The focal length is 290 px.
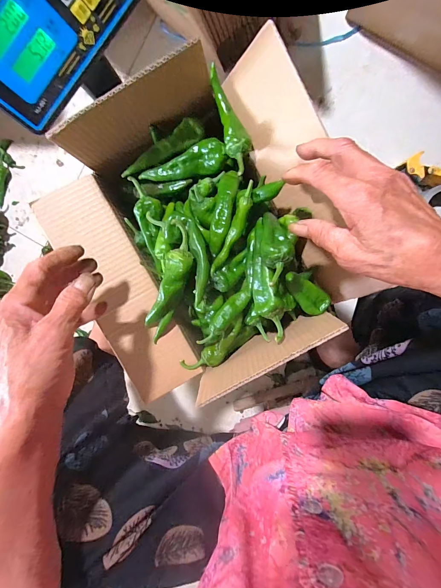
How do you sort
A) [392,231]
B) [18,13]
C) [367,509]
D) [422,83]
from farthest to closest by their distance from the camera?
[422,83] → [18,13] → [367,509] → [392,231]

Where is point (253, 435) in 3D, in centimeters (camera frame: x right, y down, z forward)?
(4.9, 21.4, 43.6)

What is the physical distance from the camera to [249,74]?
1.007 feet

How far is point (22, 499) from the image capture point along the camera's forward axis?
0.734 feet

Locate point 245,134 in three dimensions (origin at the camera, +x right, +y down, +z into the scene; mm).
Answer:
(29, -182, 330)

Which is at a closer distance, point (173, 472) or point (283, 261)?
point (283, 261)

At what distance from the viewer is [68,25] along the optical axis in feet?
1.087

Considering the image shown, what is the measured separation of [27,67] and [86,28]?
83 millimetres

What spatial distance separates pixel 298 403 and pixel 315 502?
16.4cm

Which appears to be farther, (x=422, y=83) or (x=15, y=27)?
(x=422, y=83)

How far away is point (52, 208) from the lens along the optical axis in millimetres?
350

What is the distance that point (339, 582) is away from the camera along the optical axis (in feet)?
0.570

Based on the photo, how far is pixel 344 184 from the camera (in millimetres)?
214

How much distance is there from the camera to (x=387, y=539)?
0.665 feet

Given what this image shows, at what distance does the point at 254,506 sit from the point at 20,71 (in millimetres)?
561

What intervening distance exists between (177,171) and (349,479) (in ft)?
1.219

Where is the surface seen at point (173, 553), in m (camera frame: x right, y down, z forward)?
(-0.054, 0.297, 0.331)

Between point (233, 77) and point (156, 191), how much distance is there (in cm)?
15.0

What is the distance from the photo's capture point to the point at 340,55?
62.1 cm

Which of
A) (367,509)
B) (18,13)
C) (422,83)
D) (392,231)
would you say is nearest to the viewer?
(392,231)

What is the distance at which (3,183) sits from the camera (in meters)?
0.672

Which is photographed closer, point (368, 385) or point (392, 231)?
point (392, 231)

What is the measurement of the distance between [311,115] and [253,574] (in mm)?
424
